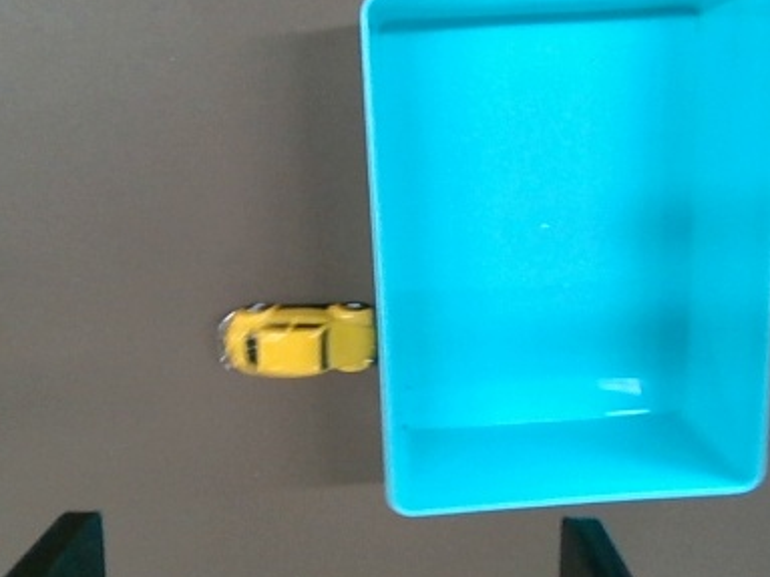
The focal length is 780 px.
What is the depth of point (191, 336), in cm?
55.8
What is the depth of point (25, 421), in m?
0.567
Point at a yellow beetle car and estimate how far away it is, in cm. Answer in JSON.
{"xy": [268, 340], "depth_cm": 52.3}
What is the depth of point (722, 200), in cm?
50.2
